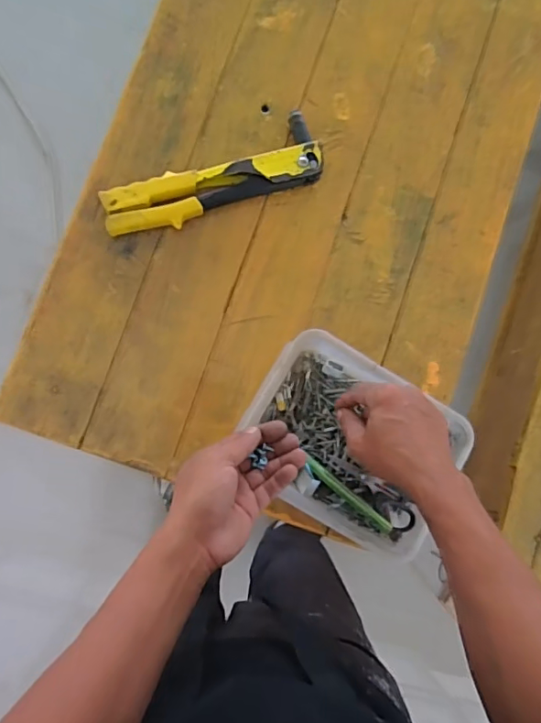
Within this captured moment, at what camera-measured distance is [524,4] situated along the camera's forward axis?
651 millimetres

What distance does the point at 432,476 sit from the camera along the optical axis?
1.433 ft

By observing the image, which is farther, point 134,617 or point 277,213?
point 277,213

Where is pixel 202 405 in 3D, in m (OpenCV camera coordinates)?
(-0.075, 0.049, 0.563)

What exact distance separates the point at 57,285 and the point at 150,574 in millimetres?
327

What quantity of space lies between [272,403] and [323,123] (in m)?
0.334

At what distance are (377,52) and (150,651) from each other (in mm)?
668

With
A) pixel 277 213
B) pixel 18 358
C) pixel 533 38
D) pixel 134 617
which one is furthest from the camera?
pixel 533 38

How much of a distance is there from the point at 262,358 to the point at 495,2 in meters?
0.540

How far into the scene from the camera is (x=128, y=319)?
21.91 inches

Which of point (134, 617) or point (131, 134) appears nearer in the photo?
point (134, 617)

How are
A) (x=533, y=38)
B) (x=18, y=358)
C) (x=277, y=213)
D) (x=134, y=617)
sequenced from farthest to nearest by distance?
(x=533, y=38), (x=277, y=213), (x=18, y=358), (x=134, y=617)

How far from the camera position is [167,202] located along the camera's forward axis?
0.555m

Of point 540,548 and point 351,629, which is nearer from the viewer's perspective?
point 540,548

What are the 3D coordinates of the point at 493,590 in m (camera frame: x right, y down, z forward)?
(0.163, 0.167, 0.371)

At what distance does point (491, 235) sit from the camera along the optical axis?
0.622 metres

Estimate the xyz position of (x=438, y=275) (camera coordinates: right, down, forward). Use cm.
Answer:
(20.4, -10.4, 61.8)

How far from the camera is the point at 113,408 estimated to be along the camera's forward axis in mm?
548

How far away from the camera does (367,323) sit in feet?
1.953

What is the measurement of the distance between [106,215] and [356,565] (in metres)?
0.942

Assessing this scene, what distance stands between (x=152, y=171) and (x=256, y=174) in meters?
0.117

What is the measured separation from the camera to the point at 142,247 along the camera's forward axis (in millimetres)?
566

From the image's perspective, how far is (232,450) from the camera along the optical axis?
44.0 centimetres
